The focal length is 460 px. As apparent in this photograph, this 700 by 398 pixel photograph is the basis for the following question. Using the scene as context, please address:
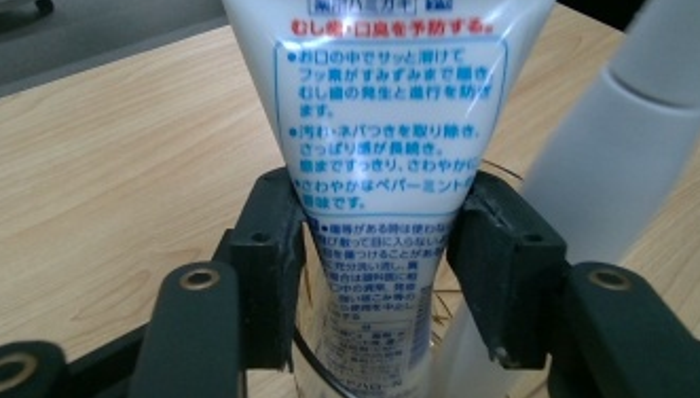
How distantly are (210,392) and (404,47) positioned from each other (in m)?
0.057

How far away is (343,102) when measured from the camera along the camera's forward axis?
7.8 centimetres

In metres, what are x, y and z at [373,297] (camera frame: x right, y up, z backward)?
(0.005, -0.020, -0.096)

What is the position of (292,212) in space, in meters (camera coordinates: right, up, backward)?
(-0.011, -0.002, -0.086)

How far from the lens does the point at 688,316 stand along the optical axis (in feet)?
0.711

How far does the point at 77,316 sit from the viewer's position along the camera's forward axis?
19.7 cm

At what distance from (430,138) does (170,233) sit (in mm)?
182

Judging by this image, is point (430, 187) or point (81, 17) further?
point (81, 17)

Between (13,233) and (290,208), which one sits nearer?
(290,208)

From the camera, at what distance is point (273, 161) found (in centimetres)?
26.5

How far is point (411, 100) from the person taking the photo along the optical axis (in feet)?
0.254

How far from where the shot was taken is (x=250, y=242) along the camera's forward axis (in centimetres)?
7.3

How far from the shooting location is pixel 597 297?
0.066 metres

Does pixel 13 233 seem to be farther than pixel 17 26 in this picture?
No

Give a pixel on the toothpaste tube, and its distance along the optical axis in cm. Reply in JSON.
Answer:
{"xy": [385, 83], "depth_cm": 7.6}

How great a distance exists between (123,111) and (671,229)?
324 millimetres

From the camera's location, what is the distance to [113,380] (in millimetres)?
65

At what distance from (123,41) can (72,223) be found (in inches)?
49.14
